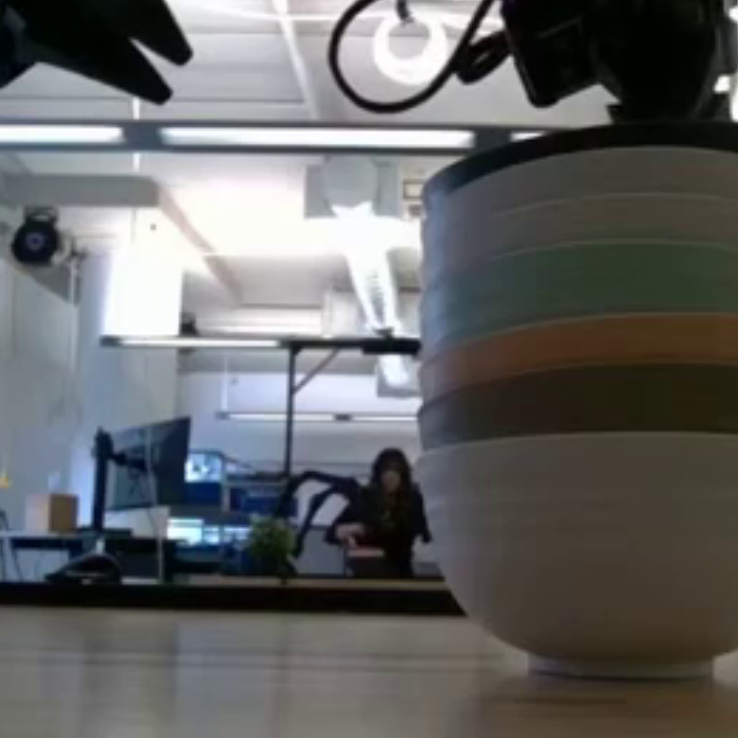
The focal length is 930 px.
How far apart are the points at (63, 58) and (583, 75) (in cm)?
27.0
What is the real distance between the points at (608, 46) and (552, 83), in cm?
6.8
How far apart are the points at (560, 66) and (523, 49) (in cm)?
2.4
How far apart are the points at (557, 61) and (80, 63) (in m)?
0.246
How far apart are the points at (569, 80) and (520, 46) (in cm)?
3.7
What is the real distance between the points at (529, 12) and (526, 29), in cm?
0.8
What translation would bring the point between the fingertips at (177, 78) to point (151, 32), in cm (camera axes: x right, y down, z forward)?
-0.3, -0.8, -3.2
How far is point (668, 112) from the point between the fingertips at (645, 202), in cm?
4.2
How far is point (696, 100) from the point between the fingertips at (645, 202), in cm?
4.9
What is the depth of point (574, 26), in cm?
46.3
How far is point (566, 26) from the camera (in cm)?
46.2
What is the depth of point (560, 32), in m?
0.465
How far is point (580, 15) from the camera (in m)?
0.457
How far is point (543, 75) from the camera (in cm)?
48.7
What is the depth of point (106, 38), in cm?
48.3
